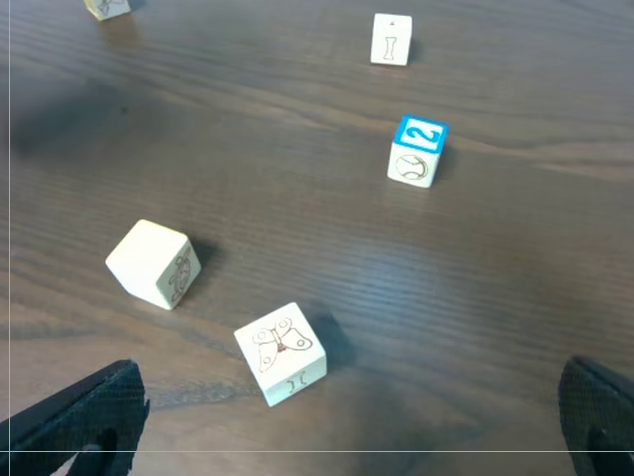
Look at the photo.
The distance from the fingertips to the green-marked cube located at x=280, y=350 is 93 mm.
